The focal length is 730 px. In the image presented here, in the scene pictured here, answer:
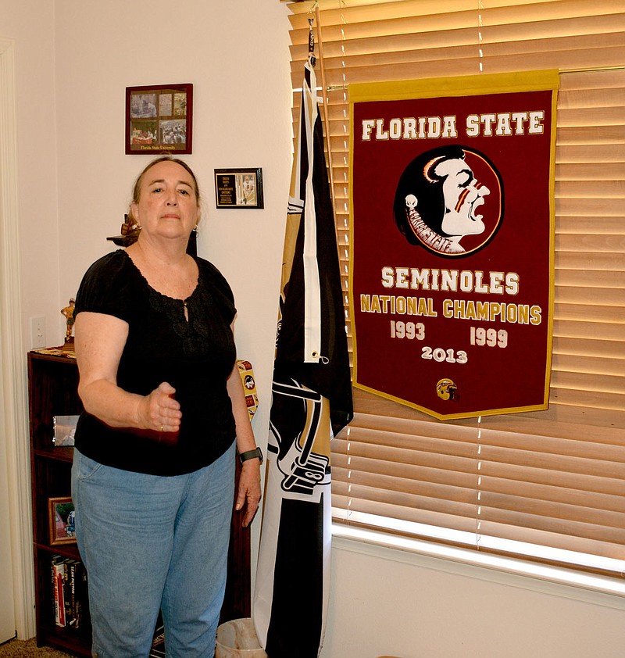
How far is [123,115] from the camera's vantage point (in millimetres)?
2516

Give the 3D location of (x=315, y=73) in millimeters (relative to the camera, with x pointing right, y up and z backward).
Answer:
(8, 729, -2092)

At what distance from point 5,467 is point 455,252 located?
176 centimetres

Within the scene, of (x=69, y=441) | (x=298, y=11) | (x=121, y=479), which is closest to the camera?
(x=121, y=479)

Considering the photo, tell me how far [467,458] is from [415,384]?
0.25 m

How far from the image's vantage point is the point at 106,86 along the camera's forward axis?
8.31 ft

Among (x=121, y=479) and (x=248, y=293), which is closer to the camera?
(x=121, y=479)

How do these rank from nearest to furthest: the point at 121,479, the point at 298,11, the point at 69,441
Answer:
the point at 121,479, the point at 298,11, the point at 69,441

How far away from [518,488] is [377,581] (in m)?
0.55

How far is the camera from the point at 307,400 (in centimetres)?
209

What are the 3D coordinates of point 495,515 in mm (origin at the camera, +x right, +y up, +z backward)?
(503, -512, -2018)

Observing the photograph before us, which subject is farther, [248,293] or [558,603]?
[248,293]

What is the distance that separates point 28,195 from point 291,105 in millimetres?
1030

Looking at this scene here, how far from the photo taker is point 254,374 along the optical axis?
237cm

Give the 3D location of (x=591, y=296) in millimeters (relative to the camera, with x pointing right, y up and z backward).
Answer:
(701, 82, -1849)

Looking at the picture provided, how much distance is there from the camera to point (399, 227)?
2.02 meters

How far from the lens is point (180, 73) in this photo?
2.38 metres

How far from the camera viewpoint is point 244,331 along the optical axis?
238cm

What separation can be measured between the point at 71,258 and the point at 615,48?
1908mm

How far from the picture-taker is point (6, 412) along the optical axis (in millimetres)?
2584

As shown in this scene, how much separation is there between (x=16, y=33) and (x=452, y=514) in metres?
2.11

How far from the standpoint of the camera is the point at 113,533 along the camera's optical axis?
1.75 meters
